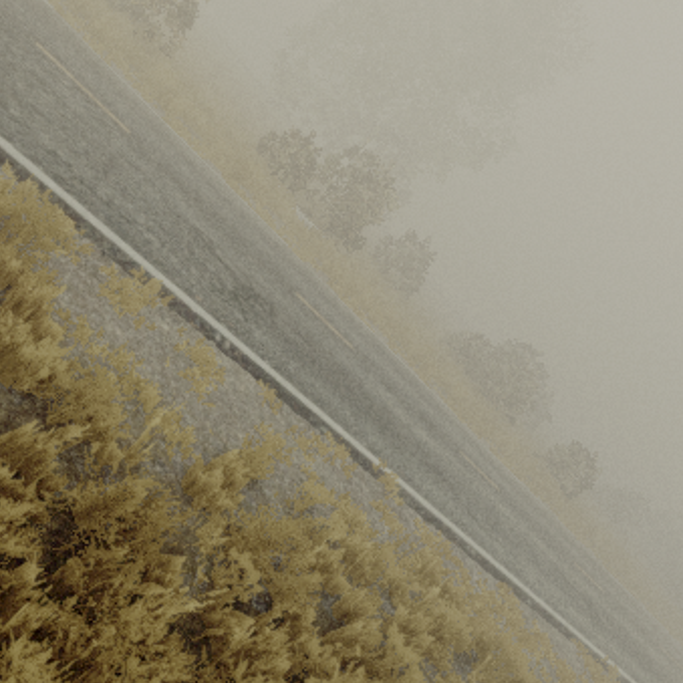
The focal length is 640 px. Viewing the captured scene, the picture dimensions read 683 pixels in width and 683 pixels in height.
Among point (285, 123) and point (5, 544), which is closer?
point (5, 544)

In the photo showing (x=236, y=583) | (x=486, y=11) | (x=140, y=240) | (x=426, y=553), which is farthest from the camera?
(x=486, y=11)

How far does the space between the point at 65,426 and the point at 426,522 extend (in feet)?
22.2

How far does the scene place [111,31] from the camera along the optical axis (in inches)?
585

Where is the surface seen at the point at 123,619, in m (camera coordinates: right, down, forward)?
(-1.12, 1.40, 3.39)

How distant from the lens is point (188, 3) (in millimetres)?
17831

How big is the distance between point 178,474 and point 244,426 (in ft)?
5.62

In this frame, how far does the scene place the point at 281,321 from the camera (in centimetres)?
999

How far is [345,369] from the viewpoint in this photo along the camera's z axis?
11.3 meters

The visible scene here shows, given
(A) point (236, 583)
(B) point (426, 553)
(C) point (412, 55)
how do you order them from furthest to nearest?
(C) point (412, 55) > (B) point (426, 553) > (A) point (236, 583)

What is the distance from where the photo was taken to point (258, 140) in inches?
962

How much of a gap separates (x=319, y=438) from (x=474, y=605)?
3.26 meters

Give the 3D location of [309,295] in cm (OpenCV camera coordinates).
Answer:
(-68, -99, 1293)

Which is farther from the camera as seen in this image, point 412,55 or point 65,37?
point 412,55

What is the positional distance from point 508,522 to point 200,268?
9362 millimetres

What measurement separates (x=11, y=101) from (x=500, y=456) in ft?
60.9

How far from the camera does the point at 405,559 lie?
8.27 metres

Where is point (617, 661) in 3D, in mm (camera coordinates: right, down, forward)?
(5821, 6717, 14582)

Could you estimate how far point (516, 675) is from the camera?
8.38 metres

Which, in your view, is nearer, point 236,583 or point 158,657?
point 158,657

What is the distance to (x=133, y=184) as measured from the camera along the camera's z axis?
8.41m

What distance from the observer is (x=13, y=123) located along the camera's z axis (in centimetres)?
657
